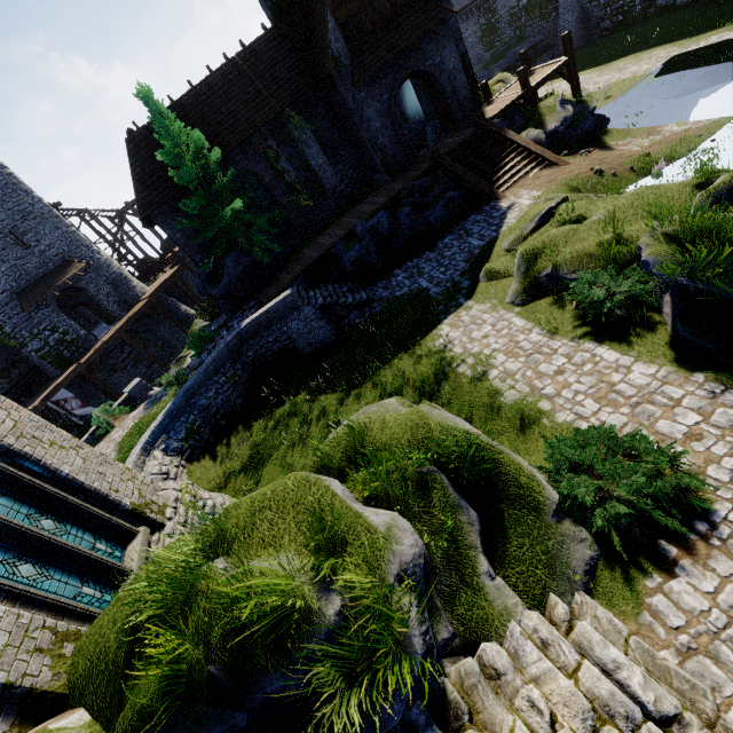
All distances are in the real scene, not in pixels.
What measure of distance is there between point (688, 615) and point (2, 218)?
39693 millimetres

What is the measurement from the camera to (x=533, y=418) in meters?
7.93

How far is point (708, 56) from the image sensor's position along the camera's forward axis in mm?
19781

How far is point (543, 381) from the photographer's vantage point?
8.48 metres

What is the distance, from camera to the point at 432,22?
58.6ft

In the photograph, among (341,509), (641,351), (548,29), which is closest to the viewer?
(341,509)

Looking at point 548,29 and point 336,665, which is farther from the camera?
point 548,29

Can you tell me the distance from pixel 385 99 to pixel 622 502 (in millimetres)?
21307

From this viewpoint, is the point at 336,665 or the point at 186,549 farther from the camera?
the point at 186,549

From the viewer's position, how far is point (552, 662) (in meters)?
4.37

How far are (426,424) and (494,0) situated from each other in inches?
2145

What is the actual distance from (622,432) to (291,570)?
20.3ft

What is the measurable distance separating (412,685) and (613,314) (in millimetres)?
8229

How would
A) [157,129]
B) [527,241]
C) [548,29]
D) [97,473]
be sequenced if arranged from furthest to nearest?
1. [548,29]
2. [157,129]
3. [527,241]
4. [97,473]

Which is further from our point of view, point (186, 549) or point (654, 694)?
point (186, 549)

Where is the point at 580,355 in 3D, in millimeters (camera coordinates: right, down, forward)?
(4913, -250, 8430)

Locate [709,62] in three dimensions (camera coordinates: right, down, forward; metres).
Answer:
(18.03, -15.98, 19.27)

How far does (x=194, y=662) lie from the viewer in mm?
4035

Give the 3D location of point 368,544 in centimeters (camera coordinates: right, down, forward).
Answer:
(2, 218, 449)

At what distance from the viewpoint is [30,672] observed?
5.02 metres

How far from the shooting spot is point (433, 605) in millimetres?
4852

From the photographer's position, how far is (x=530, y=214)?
44.2ft

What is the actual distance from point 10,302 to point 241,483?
2636 centimetres
